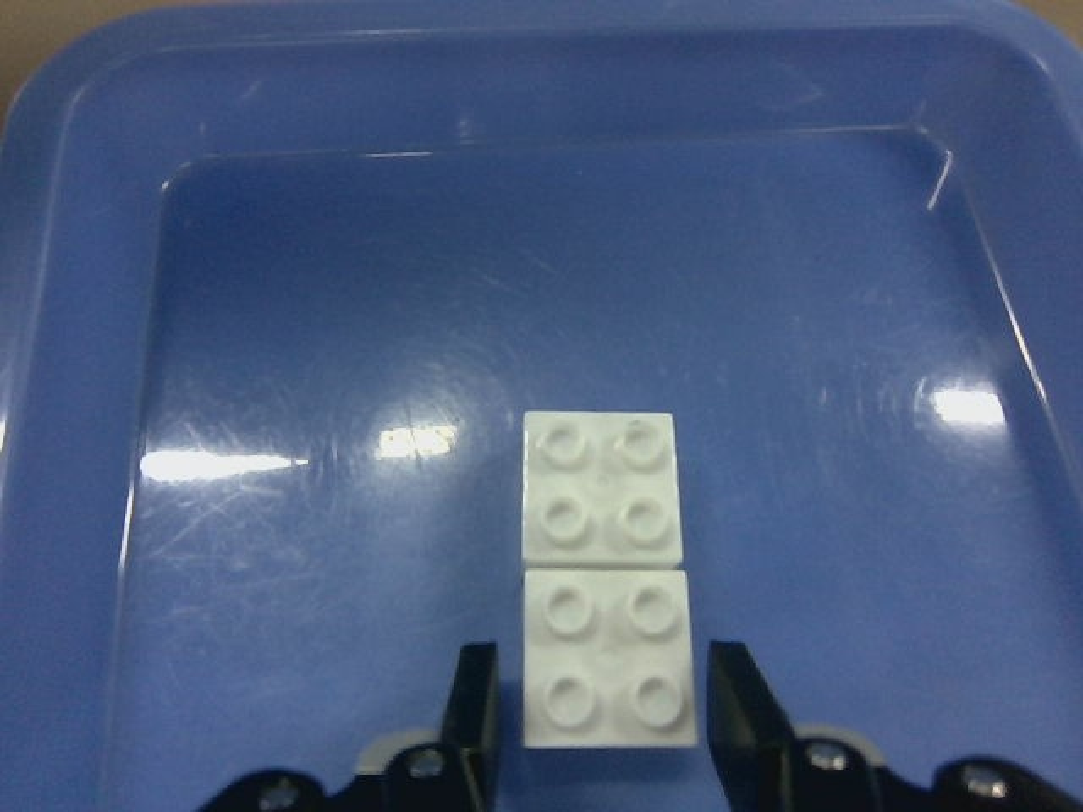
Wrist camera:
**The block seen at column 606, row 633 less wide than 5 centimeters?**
yes

